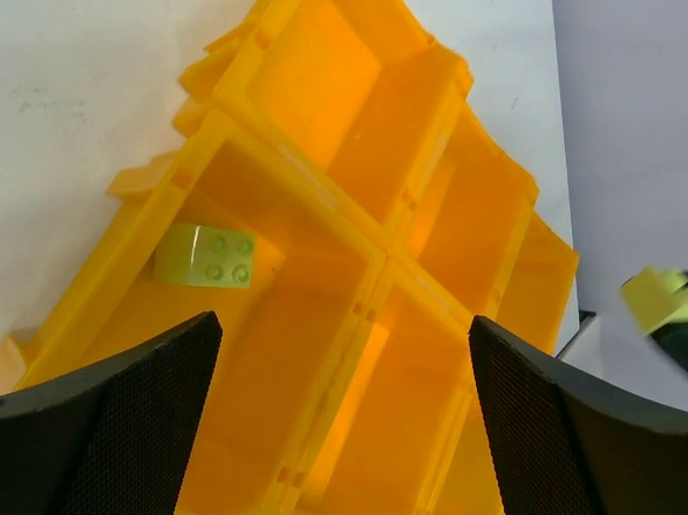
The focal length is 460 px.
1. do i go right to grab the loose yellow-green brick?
No
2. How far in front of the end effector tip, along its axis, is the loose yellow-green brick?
Around 7.3 centimetres to go.
